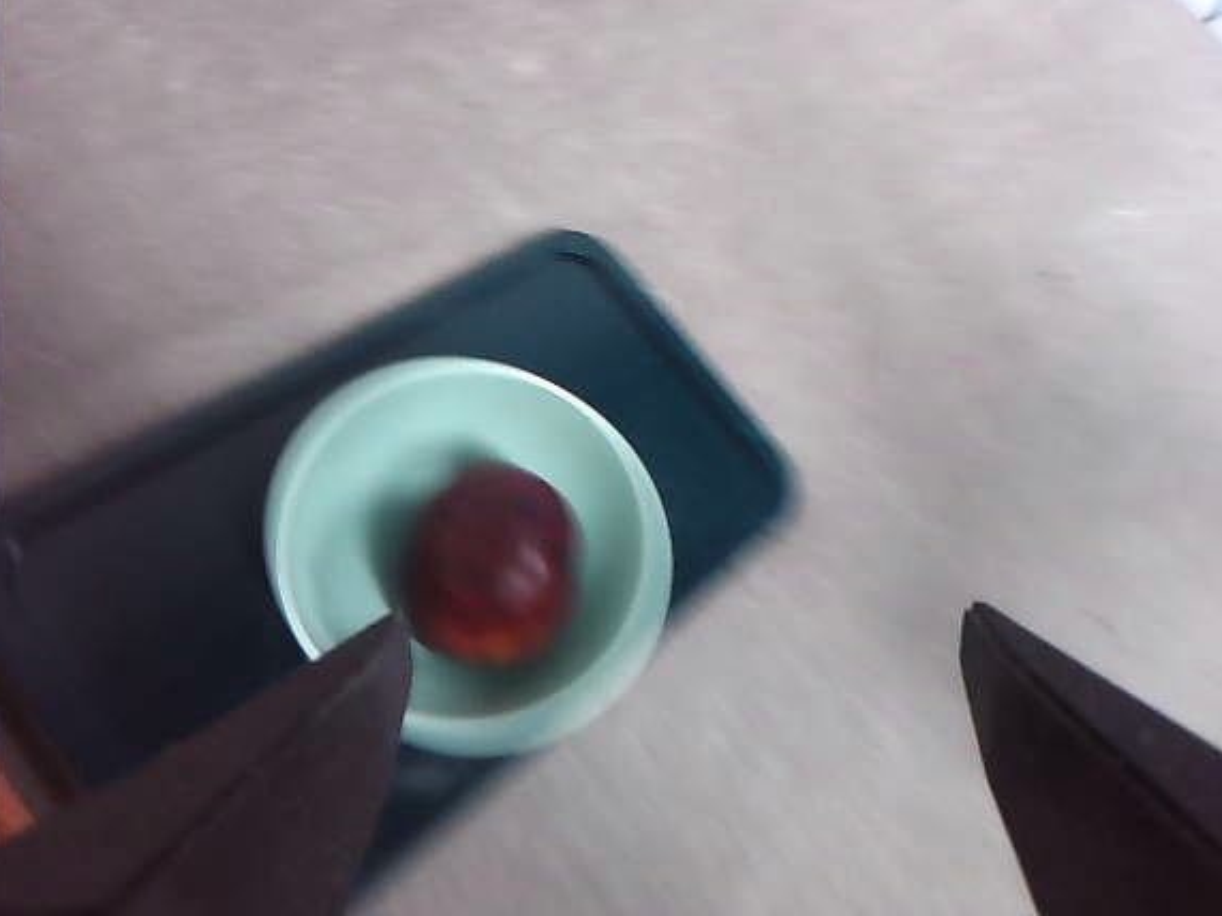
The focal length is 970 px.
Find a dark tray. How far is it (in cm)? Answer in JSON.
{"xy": [133, 617], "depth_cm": 31.2}
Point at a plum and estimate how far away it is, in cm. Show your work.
Pixel: (491, 542)
Endpoints: (490, 463), (490, 664)
Span in the image = 664 - 463 = 201 px
Actual span ~ 6.7 cm
Distance = focal length * actual span / span in the image = 970 * 6.7 / 201 = 32.3 cm
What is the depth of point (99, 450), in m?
0.33
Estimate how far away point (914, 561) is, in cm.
43.4
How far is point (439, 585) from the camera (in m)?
0.31
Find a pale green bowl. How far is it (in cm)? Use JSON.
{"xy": [390, 435], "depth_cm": 34.0}
